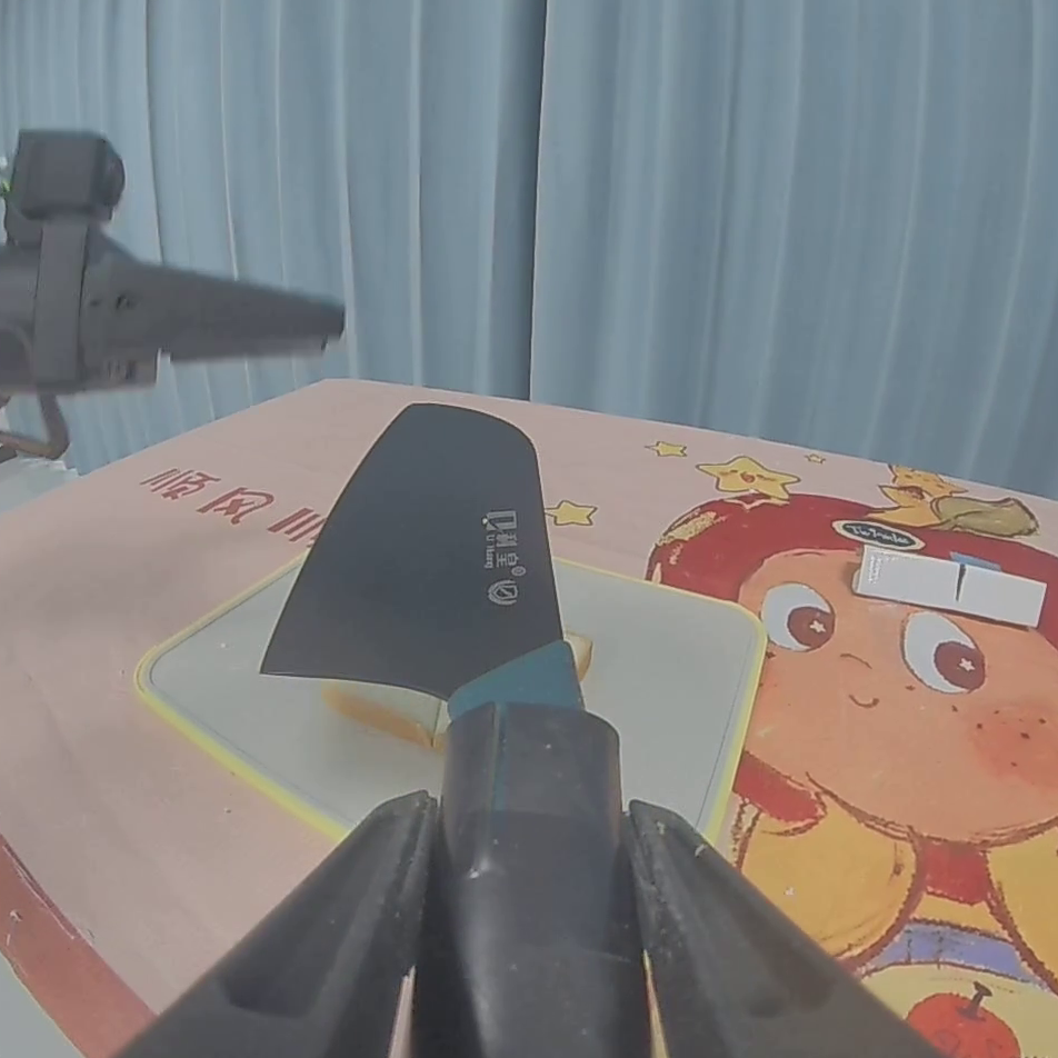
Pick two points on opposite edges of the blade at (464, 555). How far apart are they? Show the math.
Real size: about 5.6 cm
Opposite edges: (319, 534), (552, 569)
Apparent size = sqrt((552 - 319)^2 + (569 - 534)^2) = 236 px
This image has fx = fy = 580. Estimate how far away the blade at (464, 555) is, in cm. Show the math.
Distance = focal length * real size / apparent size = 580 * 5.6 / 236 = 13.8 cm
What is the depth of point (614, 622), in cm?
28.3
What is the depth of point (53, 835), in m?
0.15
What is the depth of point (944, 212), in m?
0.72
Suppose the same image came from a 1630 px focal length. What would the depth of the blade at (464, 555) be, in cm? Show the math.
Distance = focal length * real size / apparent size = 1630 * 5.6 / 236 = 38.7 cm
